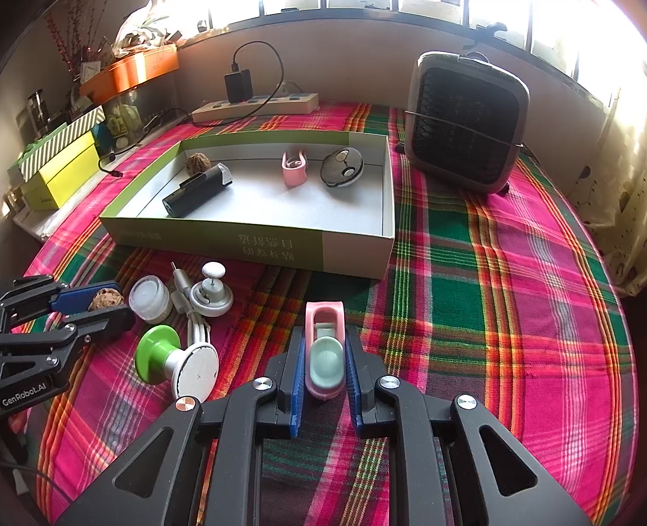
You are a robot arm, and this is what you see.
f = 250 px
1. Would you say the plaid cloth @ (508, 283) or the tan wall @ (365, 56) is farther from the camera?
The tan wall
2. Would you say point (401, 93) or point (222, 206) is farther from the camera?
Point (401, 93)
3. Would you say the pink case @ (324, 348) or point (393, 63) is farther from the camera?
Point (393, 63)
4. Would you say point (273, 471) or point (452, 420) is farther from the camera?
Point (273, 471)
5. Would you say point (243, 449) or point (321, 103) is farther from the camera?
Point (321, 103)
